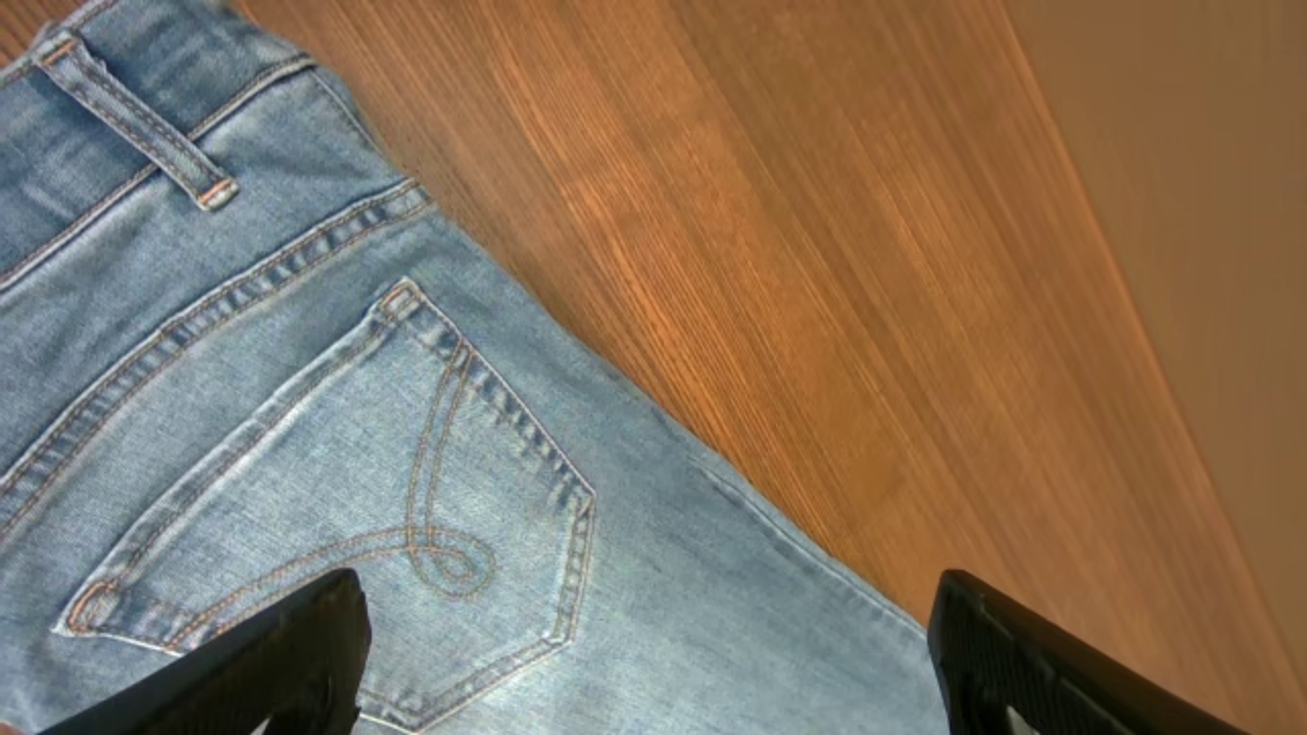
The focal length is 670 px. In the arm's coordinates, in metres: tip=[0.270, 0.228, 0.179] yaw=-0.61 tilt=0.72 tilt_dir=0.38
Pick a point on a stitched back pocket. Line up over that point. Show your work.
Stitched back pocket: pixel (393, 472)
Spot straight below the gripper: (445, 503)
Gap right in the image ~ -0.021 m
Gap up in the image ~ 0.012 m
Image right, in the arm's axes = (cos(yaw), sin(yaw)) = (cos(-0.61), sin(-0.61)) = (0.820, -0.573)
Image up, in the arm's axes = (-sin(yaw), cos(yaw)) = (0.573, 0.820)
Move = gap right * image right + gap up * image up = -0.021 * (0.820, -0.573) + 0.012 * (0.573, 0.820) = (-0.010, 0.022) m
Target = tip + move = (0.270, 0.228) + (-0.010, 0.022) = (0.260, 0.250) m
Distance to move = sqrt((-0.010)**2 + 0.022**2) = 0.024 m
Lined up to begin with (within 0.02 m)? 0.024 >= 0.02, so no
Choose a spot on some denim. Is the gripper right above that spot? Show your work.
Denim: pixel (307, 405)
Spot straight below the gripper: (445, 503)
Gap right in the image ~ -0.054 m
Gap up in the image ~ 0.038 m
Image right, in the arm's axes = (cos(yaw), sin(yaw)) = (cos(-0.61), sin(-0.61)) = (0.820, -0.573)
Image up, in the arm's axes = (-sin(yaw), cos(yaw)) = (0.573, 0.820)
Move = gap right * image right + gap up * image up = -0.054 * (0.820, -0.573) + 0.038 * (0.573, 0.820) = (-0.023, 0.062) m
Target = tip + move = (0.270, 0.228) + (-0.023, 0.062) = (0.247, 0.290) m
Distance to move = sqrt((-0.023)**2 + 0.062**2) = 0.066 m
Lined up (within 0.02 m)? 0.066 >= 0.02, so no
